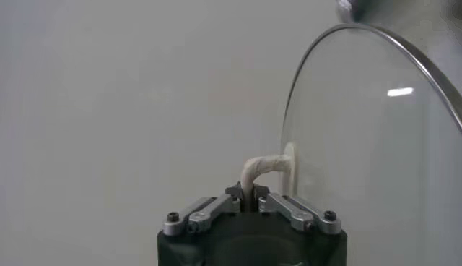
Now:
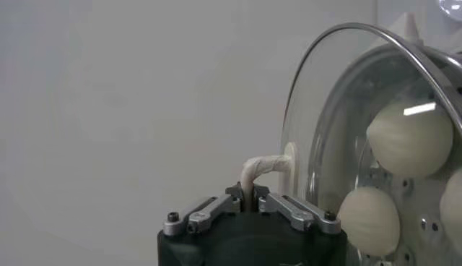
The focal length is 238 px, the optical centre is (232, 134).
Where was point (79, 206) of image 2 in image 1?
[142, 55]
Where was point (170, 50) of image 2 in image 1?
out of view
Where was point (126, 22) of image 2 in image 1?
out of view
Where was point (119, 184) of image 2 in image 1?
[172, 35]
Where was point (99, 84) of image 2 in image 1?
out of view
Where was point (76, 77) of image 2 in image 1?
out of view
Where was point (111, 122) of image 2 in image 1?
out of view
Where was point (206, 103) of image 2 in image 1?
out of view
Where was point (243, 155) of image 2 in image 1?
out of view
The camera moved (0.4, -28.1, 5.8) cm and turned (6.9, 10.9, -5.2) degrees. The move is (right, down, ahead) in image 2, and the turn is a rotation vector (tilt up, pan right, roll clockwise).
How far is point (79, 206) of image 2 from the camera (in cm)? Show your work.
In image 1: (142, 55)
Lens distortion: small
Corrected for the turn = (142, 55) rotated by (-6.9, -10.9, 5.2) degrees = (97, 70)
Shift in y = 70 - 206 = -136 px
Pixels from centre = 70 - 134 = -64 px
Depth = (focal length · move down - pixels from centre · move ahead) / shift = (238 · (-28.1) - (-64) · 5.8) / (-136) = (-6687.8 - (-371.2)) / (-136) = -6316.6 / (-136) = 46.4 cm
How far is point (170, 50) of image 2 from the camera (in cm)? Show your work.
In image 1: out of view, so can't triangulate
Depth ≈ 56.8 cm
